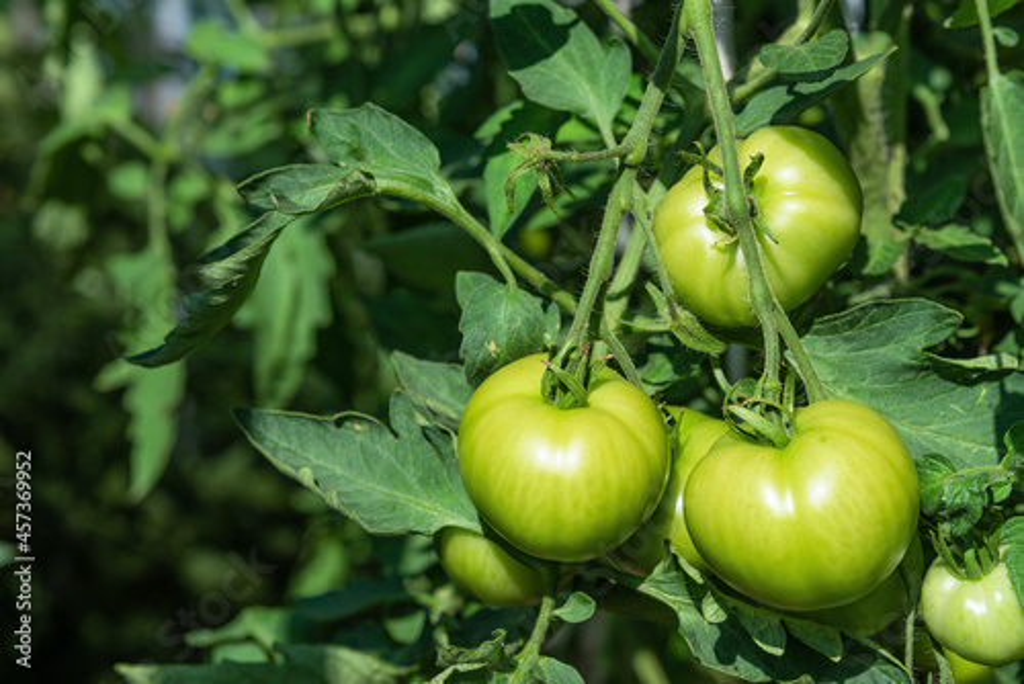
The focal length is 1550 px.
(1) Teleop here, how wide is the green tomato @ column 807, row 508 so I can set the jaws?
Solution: Just about 2.7 inches.
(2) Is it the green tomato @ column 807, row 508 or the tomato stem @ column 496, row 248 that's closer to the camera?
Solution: It looks like the green tomato is nearer.
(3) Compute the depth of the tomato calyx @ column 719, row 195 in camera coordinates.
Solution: It's about 19.2 inches away.
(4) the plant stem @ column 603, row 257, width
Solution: Best guess: 0.3 inches.
